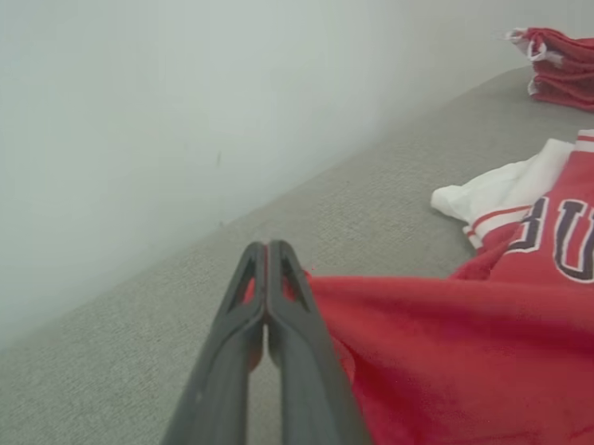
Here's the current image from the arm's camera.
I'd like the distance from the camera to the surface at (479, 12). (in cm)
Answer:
68.0 cm.
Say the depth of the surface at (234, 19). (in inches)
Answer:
17.3 in.
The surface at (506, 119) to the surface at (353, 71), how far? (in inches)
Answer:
8.8 in.
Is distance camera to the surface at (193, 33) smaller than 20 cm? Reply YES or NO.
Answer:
NO.
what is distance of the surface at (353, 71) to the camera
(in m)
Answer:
0.569 m.
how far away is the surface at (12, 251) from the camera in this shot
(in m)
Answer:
0.383 m.
